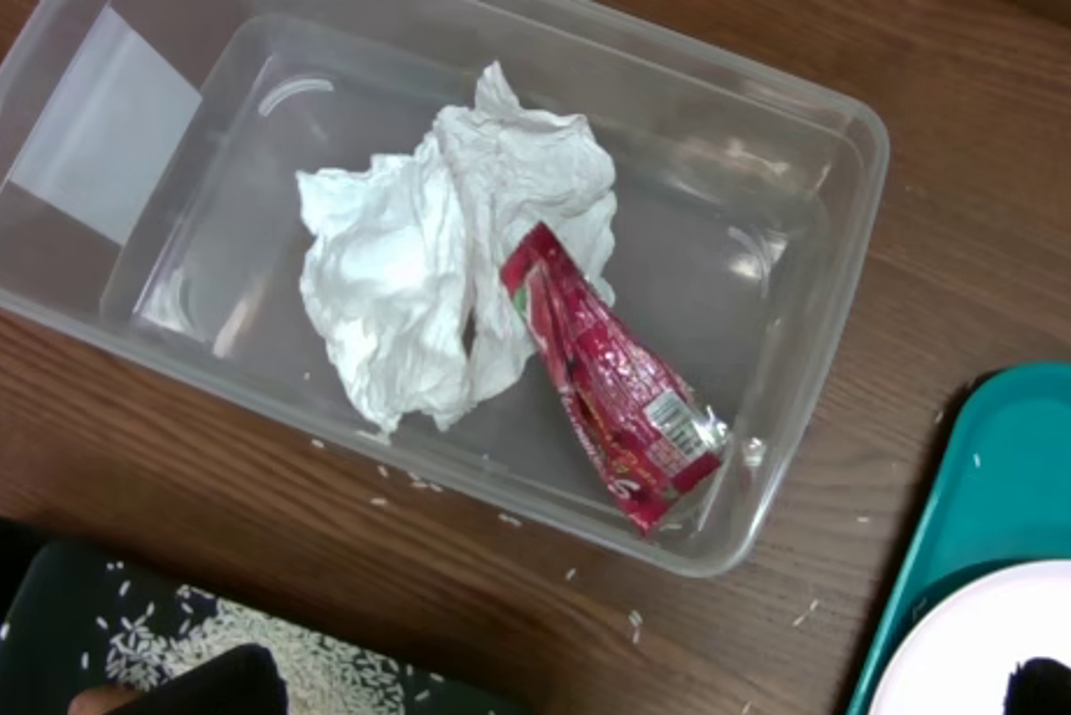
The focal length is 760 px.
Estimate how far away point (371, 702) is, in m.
0.339
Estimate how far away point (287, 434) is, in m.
0.364
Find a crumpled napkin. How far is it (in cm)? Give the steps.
Location: (424, 266)
Endpoints: (315, 332), (614, 164)
Apparent size = √((614 − 315)² + (332 − 164)²) = 343 px
Actual size ≈ 16.0 cm
Distance from the camera = focal length × actual size ÷ apparent size = 760 × 16.0 ÷ 343 = 35.5 cm
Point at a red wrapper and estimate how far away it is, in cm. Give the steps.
Location: (608, 383)
Endpoints: (502, 272), (691, 491)
Apparent size = √((691 − 502)² + (491 − 272)²) = 289 px
Actual size ≈ 13.0 cm
Distance from the camera = focal length × actual size ÷ apparent size = 760 × 13.0 ÷ 289 = 34.2 cm
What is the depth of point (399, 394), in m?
0.341
